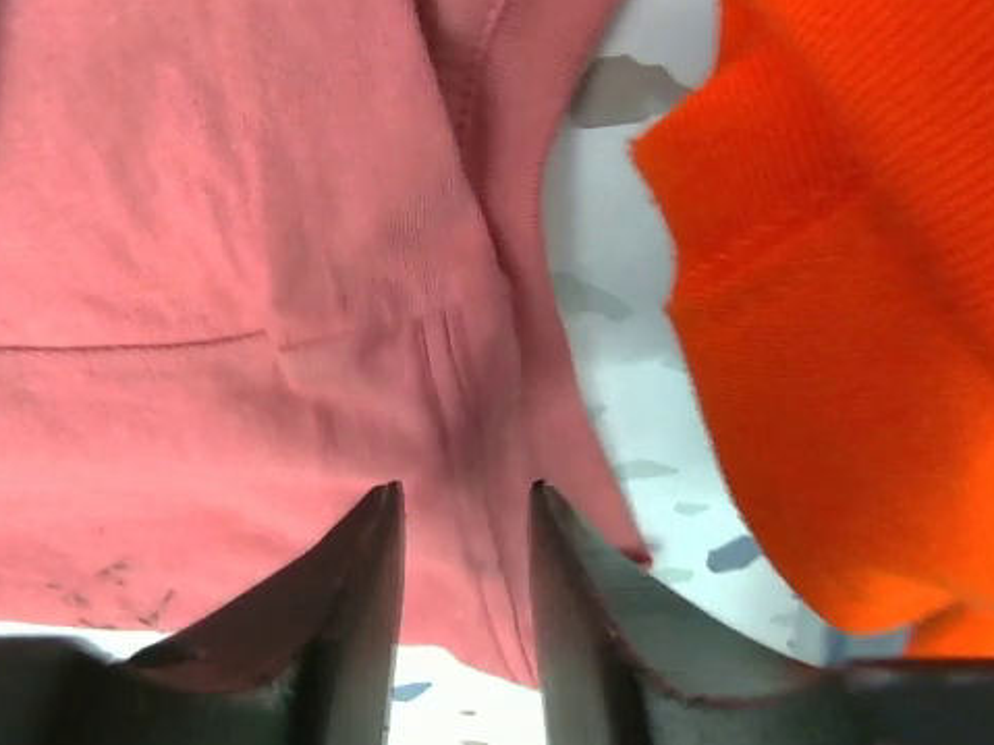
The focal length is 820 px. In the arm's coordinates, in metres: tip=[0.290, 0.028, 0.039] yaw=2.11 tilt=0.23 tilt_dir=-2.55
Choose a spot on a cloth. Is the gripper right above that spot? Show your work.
Cloth: pixel (885, 185)
Going straight down, the gripper lands at: (465, 446)
Gap right in the image: about 0.034 m
Gap up in the image: about 0.080 m
Image right, in the arm's axes = (cos(yaw), sin(yaw)) = (cos(2.11), sin(2.11)) = (-0.513, 0.858)
Image up, in the arm's axes = (-sin(yaw), cos(yaw)) = (-0.858, -0.513)
Move = gap right * image right + gap up * image up = 0.034 * (-0.513, 0.858) + 0.080 * (-0.858, -0.513) = (-0.086, -0.012) m
Target = tip + move = (0.290, 0.028) + (-0.086, -0.012) = (0.204, 0.016) m
Length of the move = sqrt((-0.086)^2 + (-0.012)^2) = 0.087 m
Lined up (within 0.02 m)? 0.087 >= 0.02, so no
